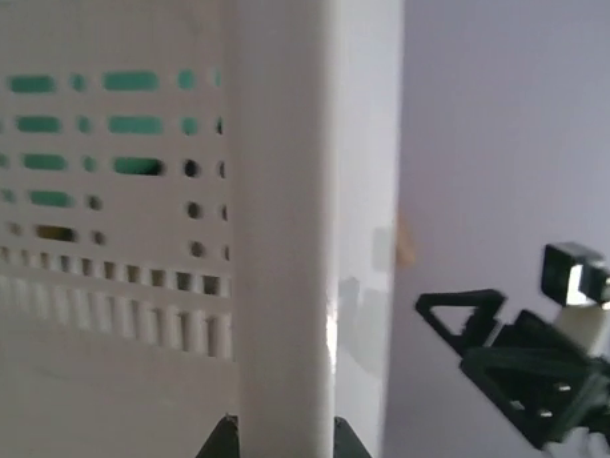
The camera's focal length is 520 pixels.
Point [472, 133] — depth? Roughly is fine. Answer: Roughly 32 inches.
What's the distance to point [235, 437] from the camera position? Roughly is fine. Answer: Roughly 3 inches.
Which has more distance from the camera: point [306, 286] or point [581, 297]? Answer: Point [581, 297].
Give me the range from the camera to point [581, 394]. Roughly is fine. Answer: Roughly 13 inches.
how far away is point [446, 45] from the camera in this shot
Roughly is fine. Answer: Roughly 31 inches.
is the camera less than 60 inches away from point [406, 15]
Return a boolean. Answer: True
